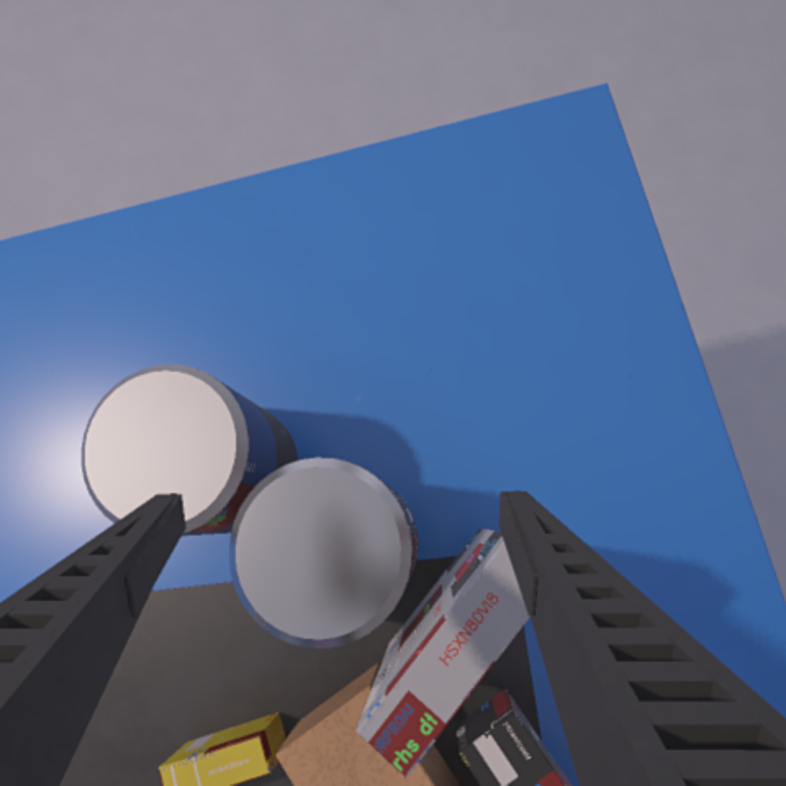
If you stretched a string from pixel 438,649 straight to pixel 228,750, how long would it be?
16.7 cm
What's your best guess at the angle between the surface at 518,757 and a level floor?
0 deg
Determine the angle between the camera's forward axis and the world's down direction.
12 deg
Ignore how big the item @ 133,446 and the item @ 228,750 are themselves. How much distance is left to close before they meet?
9.7 cm
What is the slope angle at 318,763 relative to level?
0 deg
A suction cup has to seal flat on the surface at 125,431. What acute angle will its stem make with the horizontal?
90 deg
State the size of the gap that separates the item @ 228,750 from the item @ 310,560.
6.1 cm
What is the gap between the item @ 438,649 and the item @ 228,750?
7.0 cm
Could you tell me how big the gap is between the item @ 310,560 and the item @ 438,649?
1.2 cm
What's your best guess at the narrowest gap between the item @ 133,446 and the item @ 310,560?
0.6 cm
